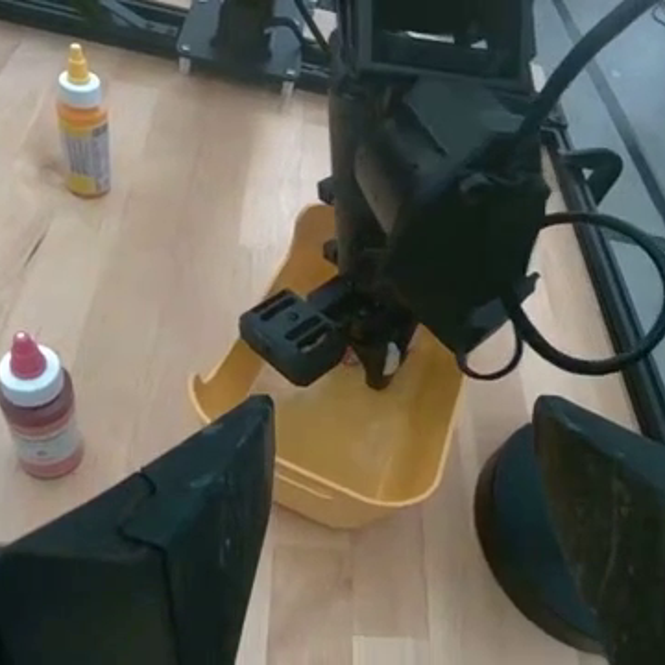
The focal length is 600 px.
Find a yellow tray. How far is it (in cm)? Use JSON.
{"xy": [364, 436], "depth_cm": 41.0}
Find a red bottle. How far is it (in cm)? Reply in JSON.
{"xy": [36, 394], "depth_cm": 27.8}
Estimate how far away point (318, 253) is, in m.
0.44
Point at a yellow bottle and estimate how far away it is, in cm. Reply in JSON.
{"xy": [82, 98], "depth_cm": 41.9}
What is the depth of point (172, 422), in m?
0.39
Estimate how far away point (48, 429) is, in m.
0.30
